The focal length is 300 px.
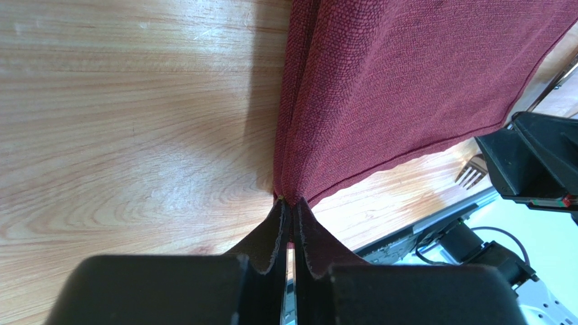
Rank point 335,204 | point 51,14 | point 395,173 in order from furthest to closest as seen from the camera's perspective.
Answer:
point 395,173
point 335,204
point 51,14

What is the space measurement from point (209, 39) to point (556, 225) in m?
0.907

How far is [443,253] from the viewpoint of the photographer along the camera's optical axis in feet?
1.910

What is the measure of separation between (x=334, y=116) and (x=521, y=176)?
0.860ft

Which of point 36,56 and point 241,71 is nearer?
point 36,56

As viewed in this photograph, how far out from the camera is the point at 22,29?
6.6 centimetres

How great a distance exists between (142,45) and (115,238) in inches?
3.42

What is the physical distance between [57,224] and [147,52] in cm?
7.3

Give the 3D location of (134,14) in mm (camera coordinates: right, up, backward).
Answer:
(-39, 37, -75)

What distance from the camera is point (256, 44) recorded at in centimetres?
9.8

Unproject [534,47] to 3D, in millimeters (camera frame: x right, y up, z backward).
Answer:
(180, 84, -212)

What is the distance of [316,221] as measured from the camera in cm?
10.7

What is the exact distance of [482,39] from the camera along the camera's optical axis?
0.541 feet

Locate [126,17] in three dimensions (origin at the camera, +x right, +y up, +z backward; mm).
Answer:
(-41, 36, -74)

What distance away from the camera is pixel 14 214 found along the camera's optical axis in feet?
0.313

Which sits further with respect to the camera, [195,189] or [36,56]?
[195,189]

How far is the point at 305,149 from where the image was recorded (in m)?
0.127

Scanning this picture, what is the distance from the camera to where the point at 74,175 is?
0.317 feet

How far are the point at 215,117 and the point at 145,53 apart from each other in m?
0.034

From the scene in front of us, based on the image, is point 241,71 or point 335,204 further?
point 335,204

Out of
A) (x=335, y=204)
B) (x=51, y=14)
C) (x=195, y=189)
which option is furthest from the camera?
(x=335, y=204)

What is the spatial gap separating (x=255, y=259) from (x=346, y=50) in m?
0.075

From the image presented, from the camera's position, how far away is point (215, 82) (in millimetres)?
100
